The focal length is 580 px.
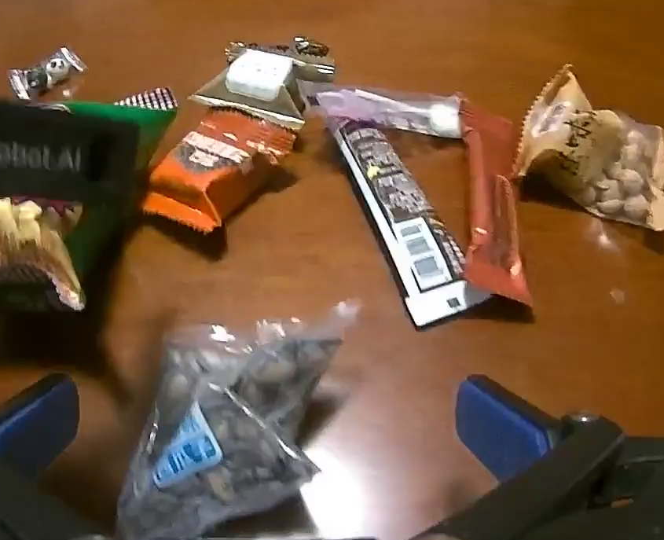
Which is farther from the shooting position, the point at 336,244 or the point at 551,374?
the point at 336,244

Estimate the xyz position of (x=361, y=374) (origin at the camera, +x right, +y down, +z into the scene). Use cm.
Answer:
(1.0, 3.5, 19.6)

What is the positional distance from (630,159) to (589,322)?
0.270 feet

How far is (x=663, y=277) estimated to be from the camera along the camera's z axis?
0.217 m

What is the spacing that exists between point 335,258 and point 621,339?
115mm

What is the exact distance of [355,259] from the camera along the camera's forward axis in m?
0.227

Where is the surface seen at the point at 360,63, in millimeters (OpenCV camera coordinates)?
(19, -127, 346)

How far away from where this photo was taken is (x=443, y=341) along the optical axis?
203 mm

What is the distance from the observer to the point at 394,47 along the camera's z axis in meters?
0.358

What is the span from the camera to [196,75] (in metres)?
0.340

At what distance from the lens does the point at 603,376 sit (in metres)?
0.190

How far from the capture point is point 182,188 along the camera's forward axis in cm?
22.4

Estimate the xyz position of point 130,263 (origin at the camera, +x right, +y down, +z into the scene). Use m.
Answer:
(-0.082, -0.002, 0.229)

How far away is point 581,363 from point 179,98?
0.257m

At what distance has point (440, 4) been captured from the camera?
397 millimetres

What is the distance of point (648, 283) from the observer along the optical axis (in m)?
0.215

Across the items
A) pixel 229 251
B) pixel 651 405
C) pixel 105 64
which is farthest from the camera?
pixel 105 64

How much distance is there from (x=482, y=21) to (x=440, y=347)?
28.0cm

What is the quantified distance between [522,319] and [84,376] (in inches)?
6.29

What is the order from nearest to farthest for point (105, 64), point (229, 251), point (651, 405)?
point (651, 405), point (229, 251), point (105, 64)

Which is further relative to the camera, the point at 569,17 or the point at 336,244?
the point at 569,17

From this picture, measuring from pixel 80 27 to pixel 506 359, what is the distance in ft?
1.275

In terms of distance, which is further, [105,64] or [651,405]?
[105,64]
